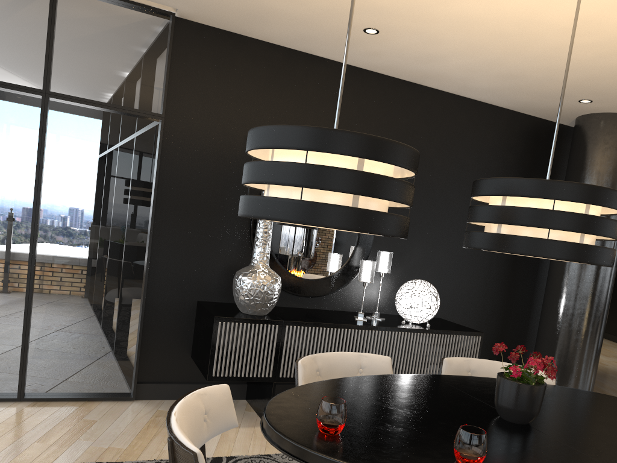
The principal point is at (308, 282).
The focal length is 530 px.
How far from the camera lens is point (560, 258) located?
1777mm

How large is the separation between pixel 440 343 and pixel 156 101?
9.08ft

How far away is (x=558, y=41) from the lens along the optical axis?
10.6 ft

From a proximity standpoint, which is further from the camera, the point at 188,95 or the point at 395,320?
the point at 395,320

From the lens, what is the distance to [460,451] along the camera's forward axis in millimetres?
1588

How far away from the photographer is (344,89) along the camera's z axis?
4.22m

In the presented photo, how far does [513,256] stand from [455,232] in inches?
29.0

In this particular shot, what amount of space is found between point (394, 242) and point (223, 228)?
1.50 meters

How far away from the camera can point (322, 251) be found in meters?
4.32

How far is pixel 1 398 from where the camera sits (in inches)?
139

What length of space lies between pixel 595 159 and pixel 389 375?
3.32m

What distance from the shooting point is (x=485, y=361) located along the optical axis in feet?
9.98

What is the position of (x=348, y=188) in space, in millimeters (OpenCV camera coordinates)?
(107, -249, 1416)

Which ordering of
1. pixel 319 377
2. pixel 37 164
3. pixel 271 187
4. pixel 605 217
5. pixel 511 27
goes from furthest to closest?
pixel 37 164 > pixel 511 27 > pixel 319 377 > pixel 605 217 > pixel 271 187

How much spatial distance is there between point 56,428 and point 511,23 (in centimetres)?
362

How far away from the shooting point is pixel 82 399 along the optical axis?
3.73 meters

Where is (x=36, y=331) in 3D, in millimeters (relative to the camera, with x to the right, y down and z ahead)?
(-1842, 330, 3602)

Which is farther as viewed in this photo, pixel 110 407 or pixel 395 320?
pixel 395 320

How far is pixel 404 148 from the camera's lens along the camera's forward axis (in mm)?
1479

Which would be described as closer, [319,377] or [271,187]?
[271,187]

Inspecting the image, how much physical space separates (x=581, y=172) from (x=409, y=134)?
62.7 inches

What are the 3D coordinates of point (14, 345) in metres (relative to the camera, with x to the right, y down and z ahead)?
(-1.97, 0.42, 3.56)

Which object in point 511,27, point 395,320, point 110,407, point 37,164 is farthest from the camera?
point 395,320
